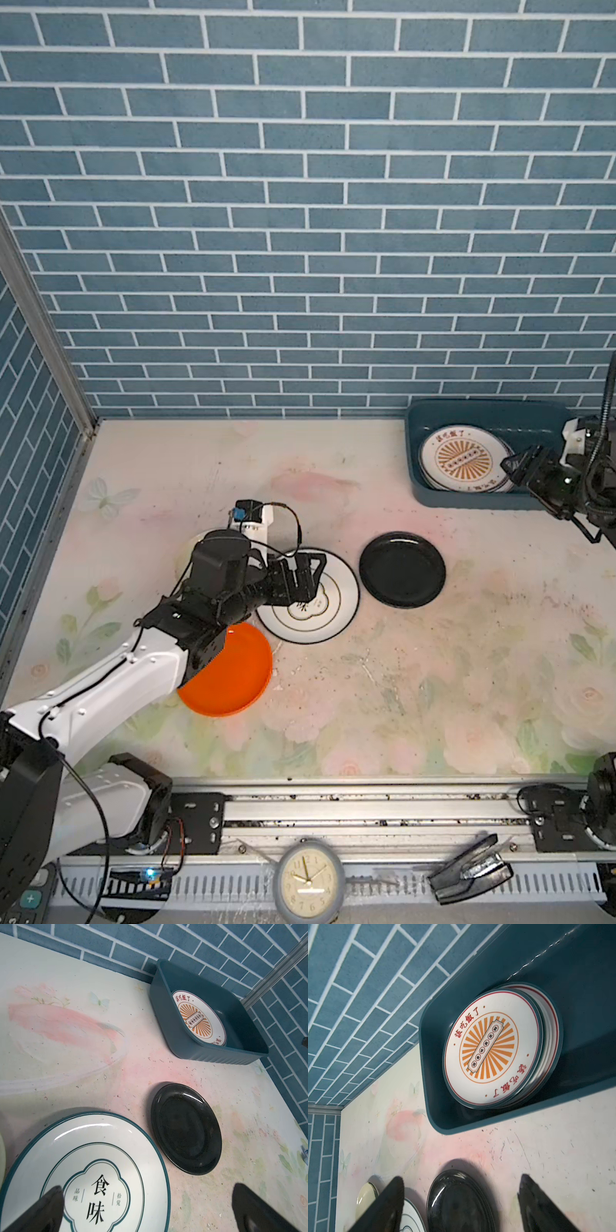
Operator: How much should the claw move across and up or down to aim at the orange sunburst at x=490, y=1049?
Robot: Right: 57 mm; up: 9 mm.
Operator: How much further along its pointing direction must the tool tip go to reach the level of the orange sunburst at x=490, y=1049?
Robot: 212 mm.
